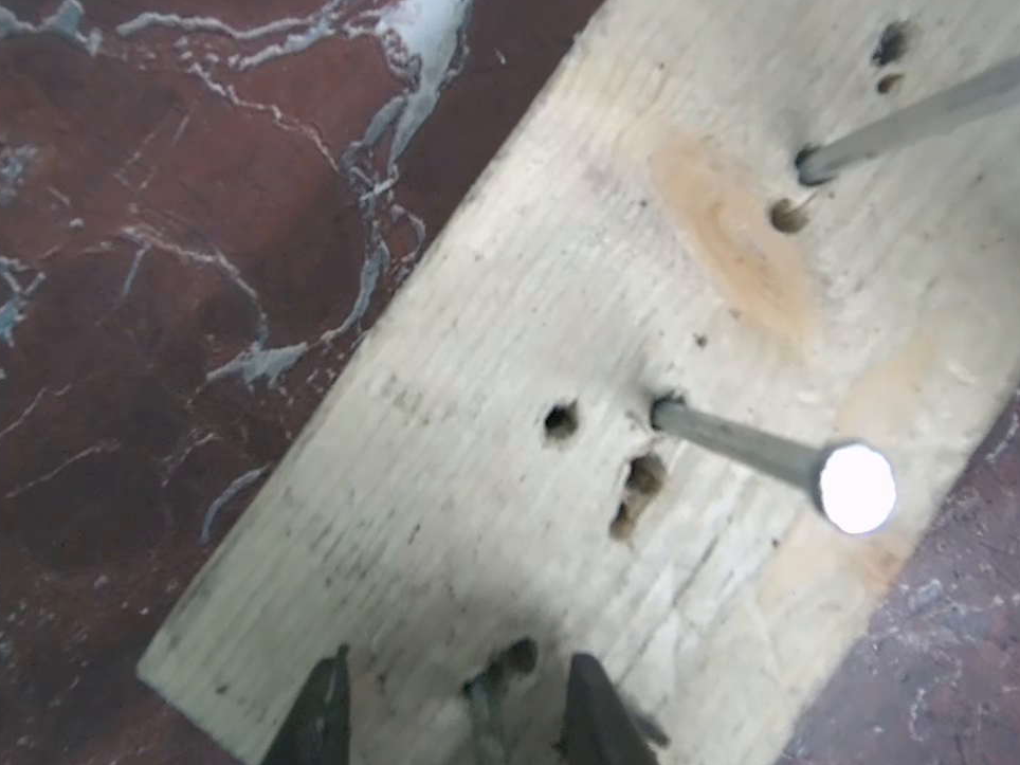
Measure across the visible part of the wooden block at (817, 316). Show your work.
True size ≈ 7.8 cm
Opposite edges: (529, 113), (983, 433)
Size in pixels = √((983 - 529)² + (433 - 113)²) = 555 px
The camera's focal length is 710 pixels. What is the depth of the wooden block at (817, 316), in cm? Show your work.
Depth = focal length × true size / size in pixels = 710 × 7.8 / 555 = 10.0 cm
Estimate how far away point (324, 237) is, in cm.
14.1
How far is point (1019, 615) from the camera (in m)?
0.141
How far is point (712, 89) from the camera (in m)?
0.104
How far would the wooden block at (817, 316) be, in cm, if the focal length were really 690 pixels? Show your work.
Depth = focal length × true size / size in pixels = 690 × 7.8 / 555 = 9.7 cm
